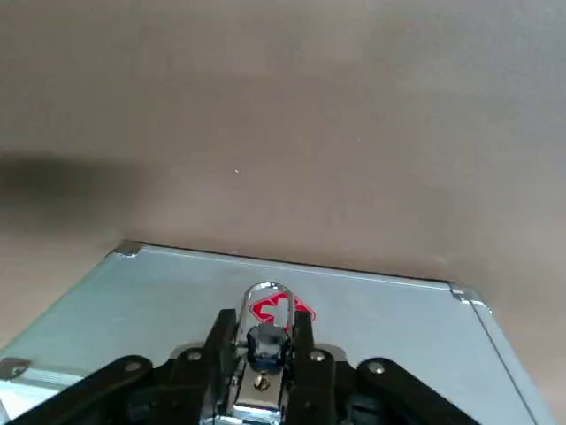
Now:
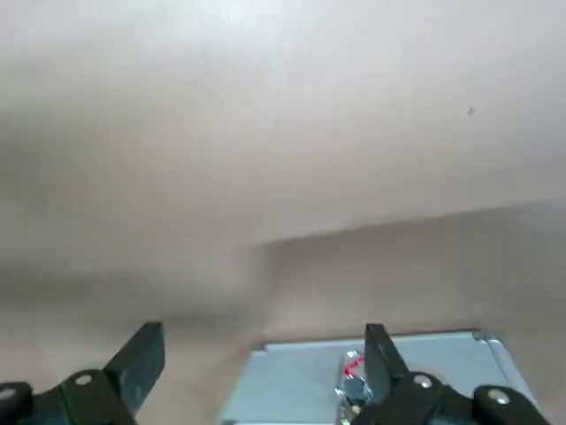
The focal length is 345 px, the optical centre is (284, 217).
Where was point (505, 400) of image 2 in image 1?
on the gripper
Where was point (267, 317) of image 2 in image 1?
[153, 205]
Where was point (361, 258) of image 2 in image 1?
[326, 138]
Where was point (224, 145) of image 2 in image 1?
out of view
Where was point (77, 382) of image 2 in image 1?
on the gripper
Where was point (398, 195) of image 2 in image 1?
[422, 37]
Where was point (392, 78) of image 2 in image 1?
out of view
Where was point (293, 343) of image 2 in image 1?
[185, 253]
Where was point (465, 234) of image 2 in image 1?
[498, 136]
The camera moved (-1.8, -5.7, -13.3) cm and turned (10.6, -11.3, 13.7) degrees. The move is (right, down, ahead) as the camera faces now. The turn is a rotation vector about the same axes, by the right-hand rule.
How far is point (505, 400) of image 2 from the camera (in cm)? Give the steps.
Match in image 1: it moves with the camera, so can't triangulate
Depth by eye ≈ 8.6 cm
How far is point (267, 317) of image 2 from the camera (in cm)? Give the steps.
Match in image 1: (153, 205)
Lens distortion: small
Corrected for the turn = (153, 205) rotated by (-10.6, 11.3, -13.7) degrees = (233, 290)
Parallax in x = 233 - 267 = -34 px
Pixels from centre = 233 - 284 = -51 px
Depth = (focal length × move right - pixels from centre × move ahead) / parallax = (345 × (-1.8) - (-51) × (-13.3)) / (-34) = (-621 - 678.3) / (-34) = -1299.3 / (-34) = 38.2 cm
